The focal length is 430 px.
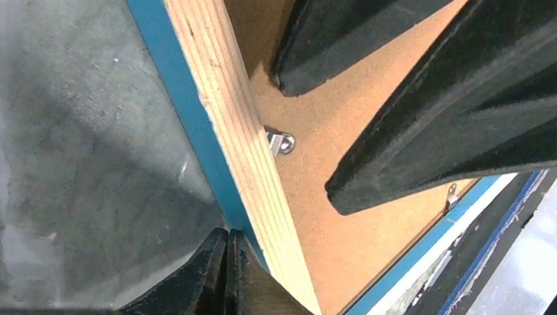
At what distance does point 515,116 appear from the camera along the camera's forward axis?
82 mm

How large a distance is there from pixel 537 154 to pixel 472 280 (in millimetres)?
310

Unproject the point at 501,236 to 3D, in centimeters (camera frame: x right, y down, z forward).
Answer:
(18.6, 6.7, 36.9)

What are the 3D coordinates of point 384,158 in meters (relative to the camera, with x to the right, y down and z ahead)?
(0.021, 0.000, 0.087)

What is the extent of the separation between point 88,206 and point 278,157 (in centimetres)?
6.5

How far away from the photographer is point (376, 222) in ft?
0.692

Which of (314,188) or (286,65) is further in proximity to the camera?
(314,188)

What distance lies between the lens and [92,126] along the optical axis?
10.9cm

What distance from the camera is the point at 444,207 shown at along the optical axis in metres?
0.256

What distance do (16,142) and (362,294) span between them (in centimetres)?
18.6

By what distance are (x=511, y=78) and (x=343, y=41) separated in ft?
0.188

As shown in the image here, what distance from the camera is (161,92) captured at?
0.390 ft

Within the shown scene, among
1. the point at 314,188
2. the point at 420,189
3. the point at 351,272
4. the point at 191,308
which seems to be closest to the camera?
the point at 191,308

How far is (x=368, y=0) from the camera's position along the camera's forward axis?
0.115 m

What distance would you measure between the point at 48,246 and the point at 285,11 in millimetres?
97

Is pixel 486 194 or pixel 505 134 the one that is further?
pixel 486 194

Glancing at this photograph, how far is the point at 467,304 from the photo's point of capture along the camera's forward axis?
0.384 m

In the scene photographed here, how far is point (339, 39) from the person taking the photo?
121mm

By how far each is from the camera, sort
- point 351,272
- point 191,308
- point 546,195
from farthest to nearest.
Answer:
1. point 546,195
2. point 351,272
3. point 191,308

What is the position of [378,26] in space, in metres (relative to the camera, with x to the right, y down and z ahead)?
(0.027, -0.036, 0.122)

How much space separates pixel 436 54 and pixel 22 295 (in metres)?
0.118

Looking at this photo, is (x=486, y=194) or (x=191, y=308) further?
(x=486, y=194)

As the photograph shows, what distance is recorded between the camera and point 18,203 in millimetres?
102
